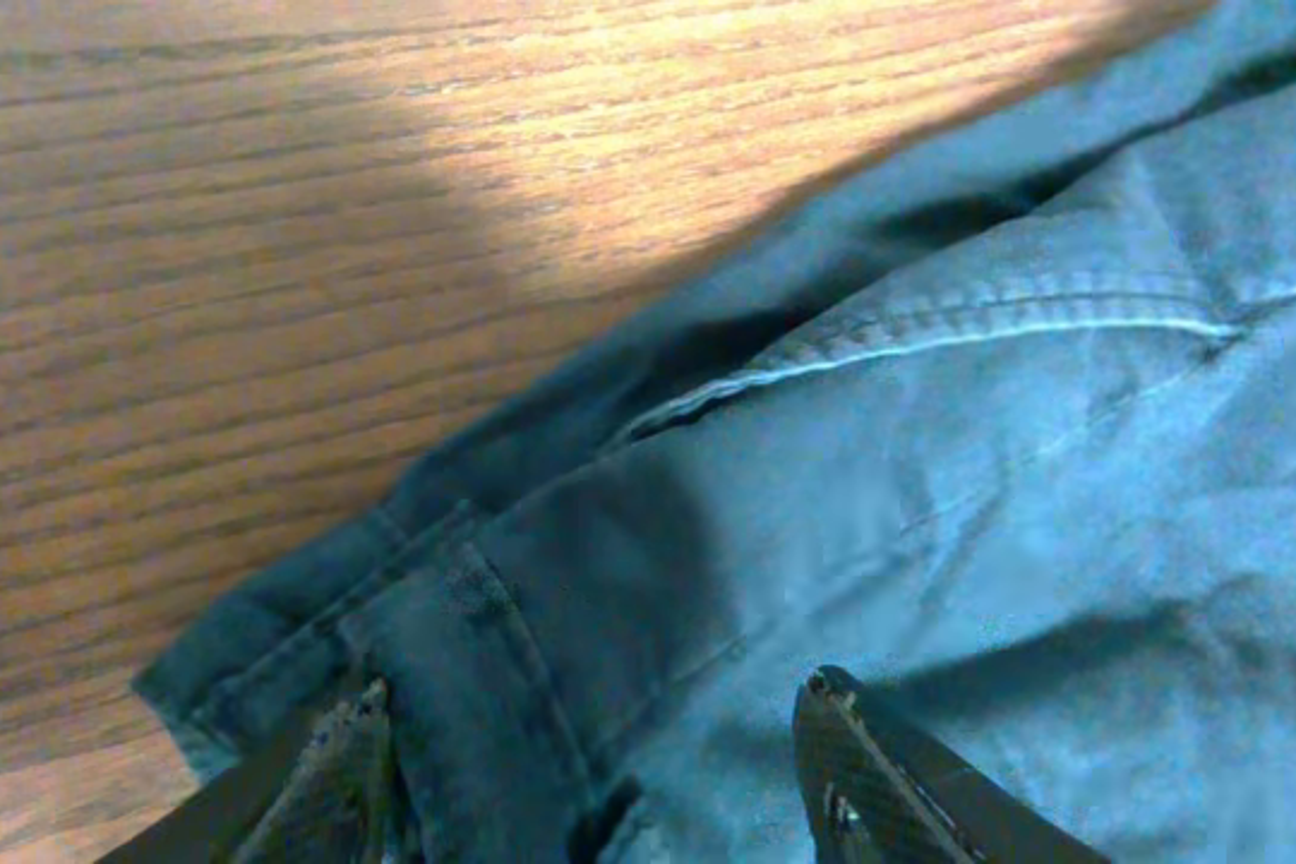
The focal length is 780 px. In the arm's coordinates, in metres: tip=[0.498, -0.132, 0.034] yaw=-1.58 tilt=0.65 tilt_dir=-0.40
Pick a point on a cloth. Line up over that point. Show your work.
Cloth: pixel (954, 459)
Going straight down, the gripper lands at: (562, 688)
Offset right in the image ≈ 0.072 m
Offset up in the image ≈ 0.036 m
Image right, in the arm's axes = (cos(yaw), sin(yaw)) = (cos(-1.58), sin(-1.58)) = (-0.009, -1.000)
Image up, in the arm's axes = (-sin(yaw), cos(yaw)) = (1.000, -0.009)
Move = offset right × image right + offset up × image up = 0.072 × (-0.009, -1.000) + 0.036 × (1.000, -0.009) = (0.035, -0.072) m
Goal = tip + move = (0.498, -0.132) + (0.035, -0.072) = (0.533, -0.204) m
Length of the move = √(0.035² + (-0.072)²) = 0.080 m
Lined up before the move (within 0.02 m)? 0.080 ≥ 0.02, so no
